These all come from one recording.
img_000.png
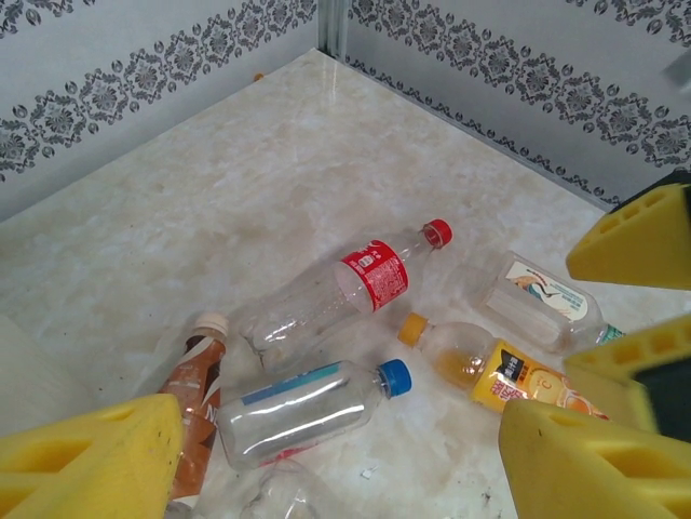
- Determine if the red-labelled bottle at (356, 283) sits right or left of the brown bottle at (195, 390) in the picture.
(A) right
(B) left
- A
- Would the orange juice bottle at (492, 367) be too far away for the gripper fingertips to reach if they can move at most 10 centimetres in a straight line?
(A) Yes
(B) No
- A
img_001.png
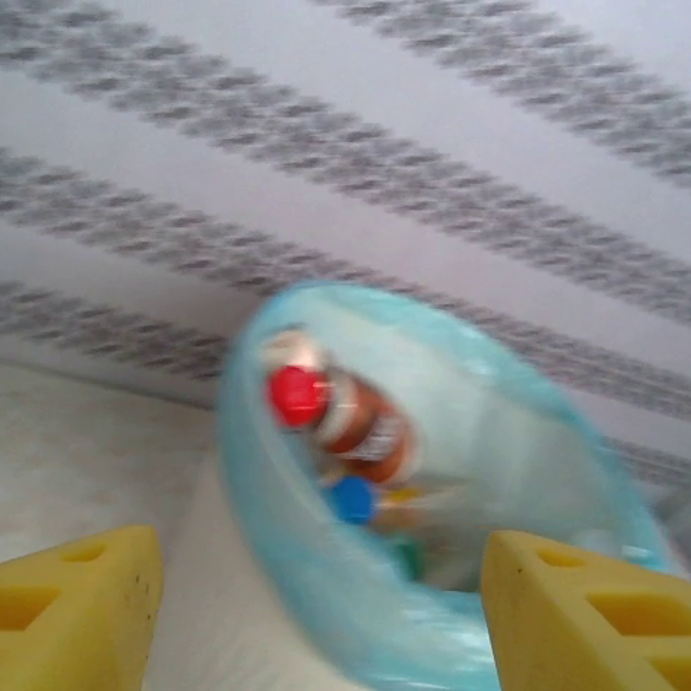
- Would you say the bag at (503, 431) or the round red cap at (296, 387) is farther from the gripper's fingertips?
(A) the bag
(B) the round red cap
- A
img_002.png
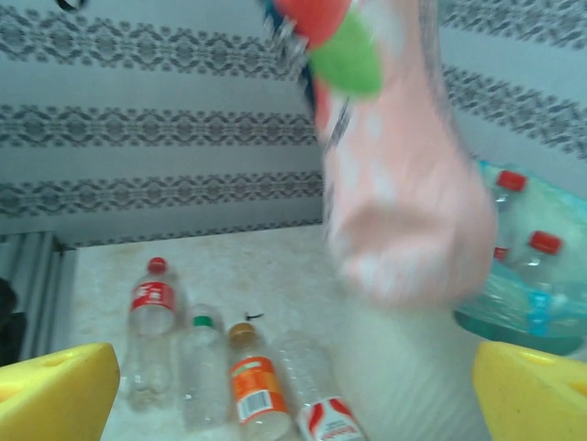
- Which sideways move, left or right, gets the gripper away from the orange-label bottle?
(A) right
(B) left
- A
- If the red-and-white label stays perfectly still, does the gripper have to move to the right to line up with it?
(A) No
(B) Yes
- B
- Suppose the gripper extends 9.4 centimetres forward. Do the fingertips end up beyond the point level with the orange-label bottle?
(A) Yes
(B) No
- B
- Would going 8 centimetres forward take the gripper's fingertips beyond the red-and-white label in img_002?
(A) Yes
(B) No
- B
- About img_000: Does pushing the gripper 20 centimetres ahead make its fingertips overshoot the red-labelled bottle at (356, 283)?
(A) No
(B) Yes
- A
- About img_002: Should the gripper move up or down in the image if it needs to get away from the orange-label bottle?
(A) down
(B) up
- B
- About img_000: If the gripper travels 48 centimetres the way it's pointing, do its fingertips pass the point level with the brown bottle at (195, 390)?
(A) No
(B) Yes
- B
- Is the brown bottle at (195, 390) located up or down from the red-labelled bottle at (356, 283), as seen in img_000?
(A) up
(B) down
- B
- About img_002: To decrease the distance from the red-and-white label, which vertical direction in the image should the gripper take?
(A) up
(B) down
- B
